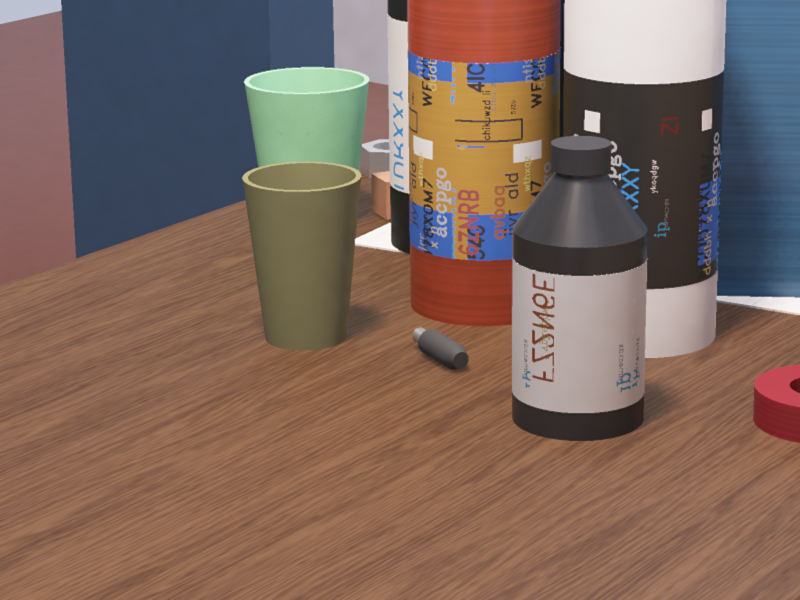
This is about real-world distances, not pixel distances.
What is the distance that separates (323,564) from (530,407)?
18.7 centimetres

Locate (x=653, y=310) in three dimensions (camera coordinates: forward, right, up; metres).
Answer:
(1.238, 0.140, -0.006)

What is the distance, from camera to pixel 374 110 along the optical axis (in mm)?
5908

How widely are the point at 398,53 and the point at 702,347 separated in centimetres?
28.9

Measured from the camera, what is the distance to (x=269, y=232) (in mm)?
1243

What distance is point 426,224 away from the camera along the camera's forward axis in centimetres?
130.2

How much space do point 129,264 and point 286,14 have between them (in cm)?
216.4

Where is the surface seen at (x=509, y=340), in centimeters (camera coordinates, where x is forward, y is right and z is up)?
(127.9, 6.2, -2.3)

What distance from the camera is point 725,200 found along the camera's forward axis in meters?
1.331

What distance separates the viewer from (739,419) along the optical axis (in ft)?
3.787

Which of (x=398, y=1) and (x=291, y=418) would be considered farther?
(x=398, y=1)

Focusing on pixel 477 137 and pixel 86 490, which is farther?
pixel 477 137

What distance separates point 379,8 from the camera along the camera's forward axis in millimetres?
6161

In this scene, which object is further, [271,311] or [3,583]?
[271,311]

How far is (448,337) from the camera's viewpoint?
4.073 ft

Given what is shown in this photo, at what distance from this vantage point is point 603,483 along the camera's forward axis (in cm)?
107.5

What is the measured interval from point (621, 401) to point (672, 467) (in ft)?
0.168
